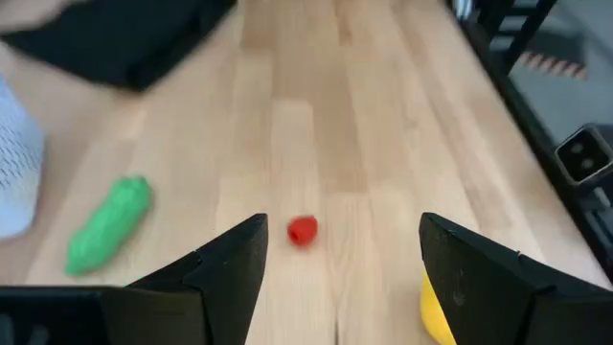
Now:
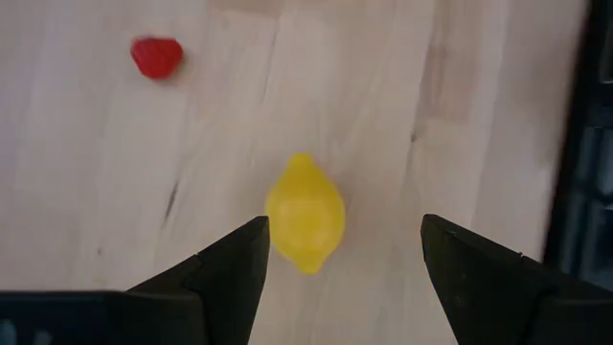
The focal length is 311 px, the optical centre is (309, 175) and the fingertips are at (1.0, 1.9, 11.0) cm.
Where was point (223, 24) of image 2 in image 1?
[336, 202]
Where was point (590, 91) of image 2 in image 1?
[569, 193]
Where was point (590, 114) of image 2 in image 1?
[581, 205]
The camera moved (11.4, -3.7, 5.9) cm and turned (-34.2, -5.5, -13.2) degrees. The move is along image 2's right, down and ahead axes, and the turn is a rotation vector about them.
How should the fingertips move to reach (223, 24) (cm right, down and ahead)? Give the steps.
Same point in image 1: (336, 202)
Lens distortion: small
Without the rotation = (336, 202) rotated by (34.2, 5.5, 13.2) degrees = (389, 13)
Parallax in x = 389 − 223 = 166 px
Pixels from centre = 389 − 309 = 80 px
Depth = (focal length × move right − pixels from centre × move ahead) ÷ parallax = (311 × 11.4 − 80 × 5.9) ÷ 166 = (3545.4 − 472) ÷ 166 = 3073.4 ÷ 166 = 18.5 cm
Right of the camera = (x − centre x) × depth ÷ focal length = (223 − 309) × 18.5 ÷ 311 = -5.1 cm
Down from the camera = (y − centre y) × depth ÷ focal length = (24 − 175) × 18.5 ÷ 311 = -9.0 cm
From the fingertips = (right, down, depth) − fingertips = (-5.1, -9.0, 18.5) − (1.0, 1.9, 11.0) = (-6.1, -10.9, 7.5) cm
Between the fingers? no
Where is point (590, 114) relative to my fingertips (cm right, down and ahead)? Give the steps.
Same point in image 1: (581, 205)
Lens distortion: small
Without the rotation = (581, 205) rotated by (34.2, 5.5, 13.2) degrees = (666, 82)
Parallax in x = 666 − 590 = 76 px
Pixels from centre = 666 − 309 = 357 px
Depth = (focal length × move right − pixels from centre × move ahead) ÷ parallax = (311 × 11.4 − 357 × 5.9) ÷ 76 = (3545.4 − 2106.3) ÷ 76 = 1439.1 ÷ 76 = 18.9 cm
Right of the camera ≈ 17.3 cm
Down from the camera ≈ -3.8 cm
From the fingertips = (right, down, depth) − fingertips = (17.3, -3.8, 18.9) − (1.0, 1.9, 11.0) = (16.3, -5.7, 7.9) cm
Between the fingers? no
